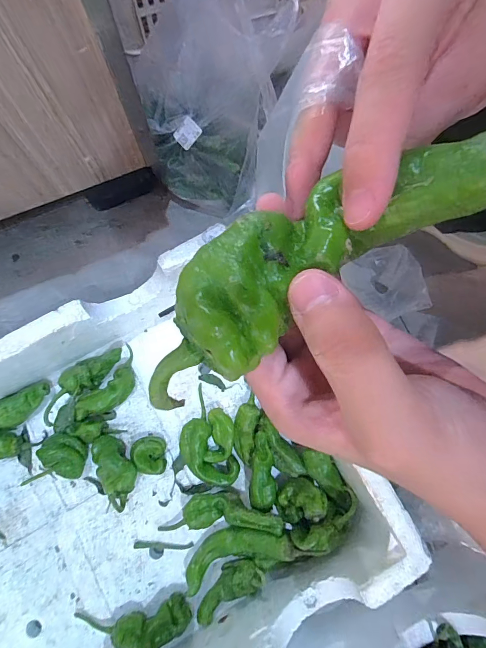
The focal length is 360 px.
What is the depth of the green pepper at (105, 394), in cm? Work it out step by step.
Opposite edges: (133, 356), (75, 416)
Actual span ≈ 11.9 cm
Apparent span = sqrt((133 - 75)^2 + (416 - 356)^2) = 83 px
Depth = focal length * actual span / apparent span = 360 * 11.9 / 83 = 51.6 cm
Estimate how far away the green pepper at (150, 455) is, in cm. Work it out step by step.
Opposite edges: (149, 435), (149, 475)
Actual span ≈ 5.6 cm
Apparent span = 475 - 435 = 40 px
Depth = focal length * actual span / apparent span = 360 * 5.6 / 40 = 50.4 cm
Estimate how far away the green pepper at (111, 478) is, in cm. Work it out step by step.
Opposite edges: (96, 439), (123, 510)
Actual span ≈ 10.4 cm
Apparent span = sqrt((123 - 96)^2 + (510 - 439)^2) = 76 px
Depth = focal length * actual span / apparent span = 360 * 10.4 / 76 = 49.3 cm
